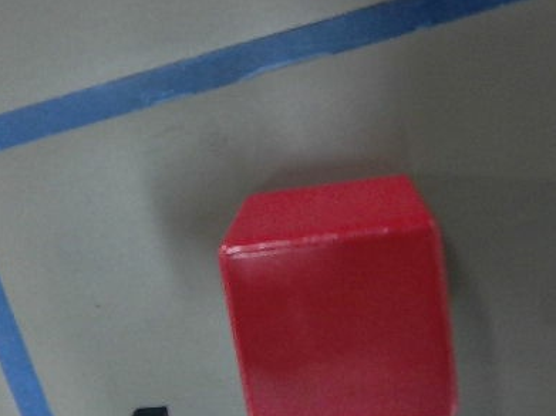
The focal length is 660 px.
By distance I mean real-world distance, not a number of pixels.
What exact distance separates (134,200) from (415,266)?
3.59 inches

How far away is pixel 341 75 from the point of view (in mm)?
184

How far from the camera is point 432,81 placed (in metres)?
0.182

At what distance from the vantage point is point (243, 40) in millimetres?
184

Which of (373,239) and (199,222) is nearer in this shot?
(373,239)

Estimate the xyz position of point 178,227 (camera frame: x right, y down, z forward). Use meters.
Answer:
(-0.030, 0.006, 0.199)

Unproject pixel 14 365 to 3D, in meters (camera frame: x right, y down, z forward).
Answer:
(-0.083, 0.050, 0.214)

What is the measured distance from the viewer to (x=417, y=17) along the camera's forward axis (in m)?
0.178

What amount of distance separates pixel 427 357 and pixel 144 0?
120 millimetres

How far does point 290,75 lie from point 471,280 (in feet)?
0.266

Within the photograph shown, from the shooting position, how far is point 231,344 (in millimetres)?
208

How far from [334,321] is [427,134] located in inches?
2.63

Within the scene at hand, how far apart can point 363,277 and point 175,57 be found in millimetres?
85

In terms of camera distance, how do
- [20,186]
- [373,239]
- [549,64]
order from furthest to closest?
[20,186] → [549,64] → [373,239]

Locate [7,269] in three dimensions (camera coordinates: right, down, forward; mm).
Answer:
(-82, 18, 206)

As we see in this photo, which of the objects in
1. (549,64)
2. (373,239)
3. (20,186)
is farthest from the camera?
(20,186)

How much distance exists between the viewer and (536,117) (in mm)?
183

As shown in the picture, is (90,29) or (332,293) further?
(90,29)

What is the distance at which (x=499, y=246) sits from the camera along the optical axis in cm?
19.3

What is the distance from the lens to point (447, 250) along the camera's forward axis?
0.195 m

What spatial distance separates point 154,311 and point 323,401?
0.073 meters

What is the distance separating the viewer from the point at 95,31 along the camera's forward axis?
186mm

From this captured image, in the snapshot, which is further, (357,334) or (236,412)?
(236,412)
